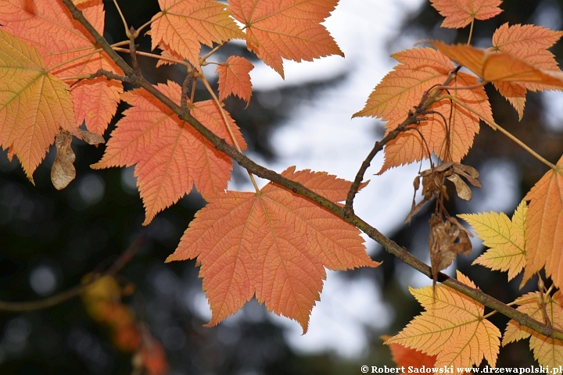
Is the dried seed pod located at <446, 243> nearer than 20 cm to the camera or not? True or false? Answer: false
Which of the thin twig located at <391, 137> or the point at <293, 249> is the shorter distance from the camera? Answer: the thin twig located at <391, 137>
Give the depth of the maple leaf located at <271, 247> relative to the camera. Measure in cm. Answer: around 44.6 cm
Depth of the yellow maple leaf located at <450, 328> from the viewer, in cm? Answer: around 44.7 cm
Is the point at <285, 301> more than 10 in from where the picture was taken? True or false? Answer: true
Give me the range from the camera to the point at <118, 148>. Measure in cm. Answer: around 44.2 cm
